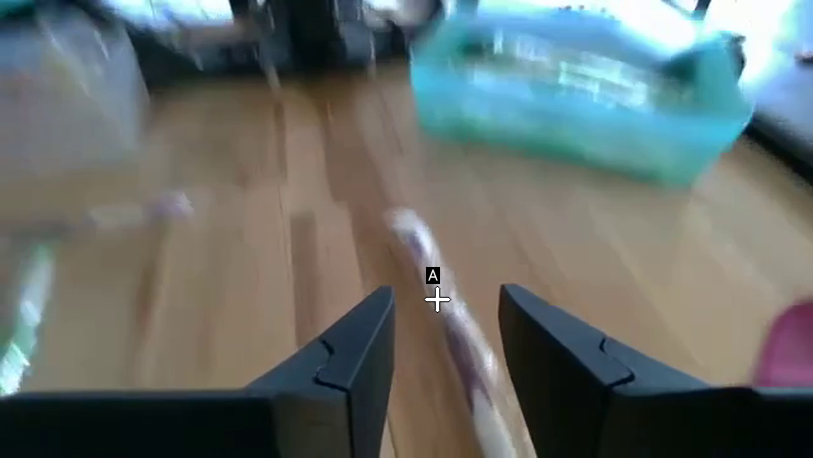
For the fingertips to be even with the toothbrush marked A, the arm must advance 136 millimeters.
